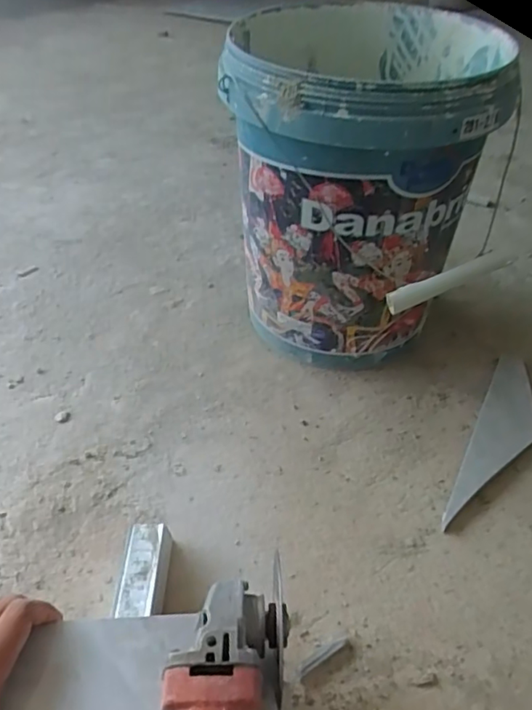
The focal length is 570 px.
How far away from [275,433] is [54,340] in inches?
13.68

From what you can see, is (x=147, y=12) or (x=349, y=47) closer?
(x=349, y=47)

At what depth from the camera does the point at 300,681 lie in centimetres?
46.5

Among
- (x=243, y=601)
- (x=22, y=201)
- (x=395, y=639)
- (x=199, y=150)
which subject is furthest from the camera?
(x=199, y=150)

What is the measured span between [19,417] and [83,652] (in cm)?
32.9

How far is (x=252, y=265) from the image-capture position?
0.721 metres

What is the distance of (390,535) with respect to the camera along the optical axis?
56.4 centimetres

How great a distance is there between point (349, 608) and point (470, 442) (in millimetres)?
242

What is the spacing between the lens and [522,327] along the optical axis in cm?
79.8

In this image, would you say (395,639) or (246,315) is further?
(246,315)

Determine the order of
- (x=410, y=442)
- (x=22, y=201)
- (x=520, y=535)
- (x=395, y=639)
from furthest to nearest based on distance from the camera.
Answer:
(x=22, y=201), (x=410, y=442), (x=520, y=535), (x=395, y=639)

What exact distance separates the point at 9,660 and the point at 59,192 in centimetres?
90.0

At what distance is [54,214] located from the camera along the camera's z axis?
1.043 meters

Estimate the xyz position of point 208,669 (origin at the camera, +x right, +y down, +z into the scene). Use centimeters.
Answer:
(-3.7, 20.0, 36.2)

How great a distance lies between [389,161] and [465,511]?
1.168 ft

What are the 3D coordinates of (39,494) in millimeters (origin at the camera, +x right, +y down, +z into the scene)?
(-237, 146, 595)

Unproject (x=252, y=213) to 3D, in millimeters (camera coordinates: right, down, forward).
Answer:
(-16, -165, 659)

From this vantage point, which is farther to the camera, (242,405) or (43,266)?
(43,266)

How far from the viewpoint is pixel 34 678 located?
42.4 cm

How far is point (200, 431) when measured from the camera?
26.42 inches

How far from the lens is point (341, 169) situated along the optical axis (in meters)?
0.548

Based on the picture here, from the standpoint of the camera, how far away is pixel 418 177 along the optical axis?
56.0 centimetres

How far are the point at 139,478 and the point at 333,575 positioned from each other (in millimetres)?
229
